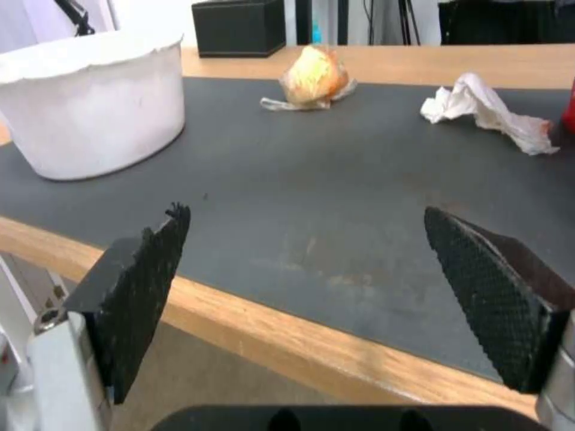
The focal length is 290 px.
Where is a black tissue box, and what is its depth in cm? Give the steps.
Position in the image: (239, 27)
Opposite edges: (194, 28), (285, 28)
Apparent span = 285 − 194 = 91 px
True span ≈ 22.7 cm
Distance from the camera = focal length × true span / apparent span = 290 × 22.7 / 91 = 72.3 cm
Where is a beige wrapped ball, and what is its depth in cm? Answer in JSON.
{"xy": [315, 75], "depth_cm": 40.3}
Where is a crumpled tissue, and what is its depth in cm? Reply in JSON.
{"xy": [491, 111], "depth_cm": 31.3}
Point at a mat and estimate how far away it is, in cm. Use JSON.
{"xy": [299, 169], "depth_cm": 30.9}
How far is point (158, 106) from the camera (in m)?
0.342
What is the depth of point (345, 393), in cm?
16.5
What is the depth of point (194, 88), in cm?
55.1
